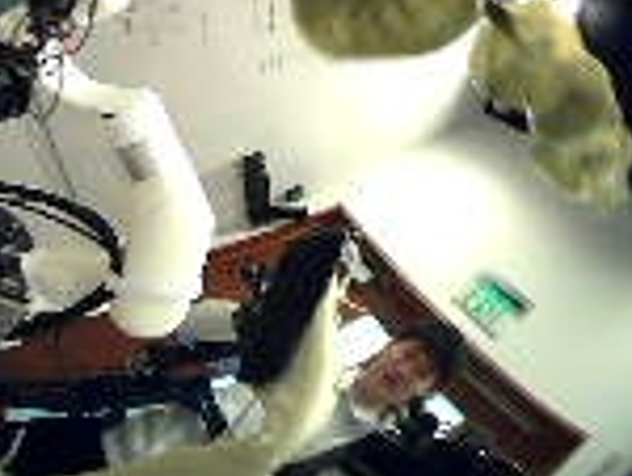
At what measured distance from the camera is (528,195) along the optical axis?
1.926m

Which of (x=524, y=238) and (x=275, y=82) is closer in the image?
(x=275, y=82)

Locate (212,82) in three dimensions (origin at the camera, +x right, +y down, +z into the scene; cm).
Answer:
(-39.9, -55.9, 110.1)

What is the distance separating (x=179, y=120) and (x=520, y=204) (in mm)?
1930

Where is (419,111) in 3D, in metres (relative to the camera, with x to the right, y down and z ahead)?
(0.664, -0.721, 1.924)

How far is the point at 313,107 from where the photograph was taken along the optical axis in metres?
1.449

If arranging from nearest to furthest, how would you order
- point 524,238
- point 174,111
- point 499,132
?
point 174,111 < point 524,238 < point 499,132

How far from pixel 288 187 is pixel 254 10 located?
98.7cm

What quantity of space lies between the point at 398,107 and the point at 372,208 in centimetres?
59.4

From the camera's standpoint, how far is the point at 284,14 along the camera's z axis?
101.6 centimetres

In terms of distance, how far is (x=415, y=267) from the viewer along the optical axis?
5.767 ft

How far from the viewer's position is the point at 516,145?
2.150 metres

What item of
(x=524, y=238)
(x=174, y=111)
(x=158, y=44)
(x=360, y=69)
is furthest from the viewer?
(x=524, y=238)

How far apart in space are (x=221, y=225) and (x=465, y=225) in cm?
130.4

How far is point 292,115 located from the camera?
1.423 m

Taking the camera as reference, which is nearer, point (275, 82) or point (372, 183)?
point (275, 82)

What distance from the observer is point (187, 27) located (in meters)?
0.884

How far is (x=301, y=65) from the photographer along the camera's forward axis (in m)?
1.238

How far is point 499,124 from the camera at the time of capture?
7.452 ft

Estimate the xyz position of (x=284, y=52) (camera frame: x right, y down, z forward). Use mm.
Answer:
(-120, -721, 1151)

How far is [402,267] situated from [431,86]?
1.067 m

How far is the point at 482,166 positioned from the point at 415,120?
0.564 m

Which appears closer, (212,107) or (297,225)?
(212,107)
